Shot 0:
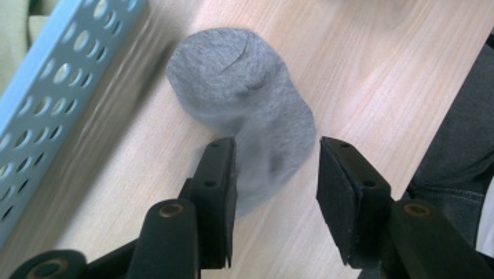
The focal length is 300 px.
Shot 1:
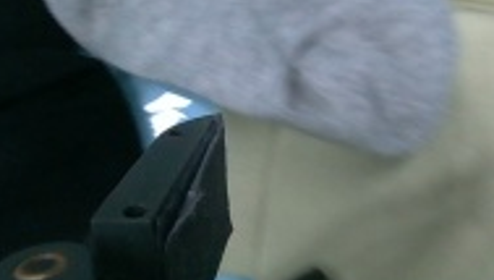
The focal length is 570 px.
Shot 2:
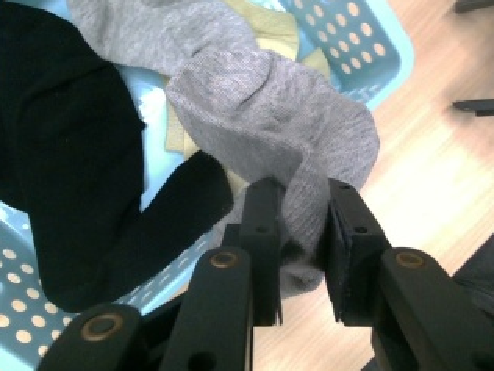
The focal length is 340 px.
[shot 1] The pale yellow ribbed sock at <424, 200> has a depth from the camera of 0.163 metres.
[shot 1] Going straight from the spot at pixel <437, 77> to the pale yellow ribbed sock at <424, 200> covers 0.036 metres.
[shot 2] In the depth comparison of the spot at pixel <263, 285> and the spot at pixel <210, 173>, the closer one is the spot at pixel <263, 285>.
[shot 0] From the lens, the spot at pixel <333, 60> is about 0.195 metres away.
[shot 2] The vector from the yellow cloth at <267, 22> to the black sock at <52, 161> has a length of 0.185 metres.
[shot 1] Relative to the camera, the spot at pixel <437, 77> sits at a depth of 0.156 metres.
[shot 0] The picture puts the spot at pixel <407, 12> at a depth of 0.201 metres.
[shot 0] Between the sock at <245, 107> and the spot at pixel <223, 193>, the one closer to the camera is the spot at pixel <223, 193>.
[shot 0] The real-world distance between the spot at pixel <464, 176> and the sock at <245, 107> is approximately 0.291 metres.
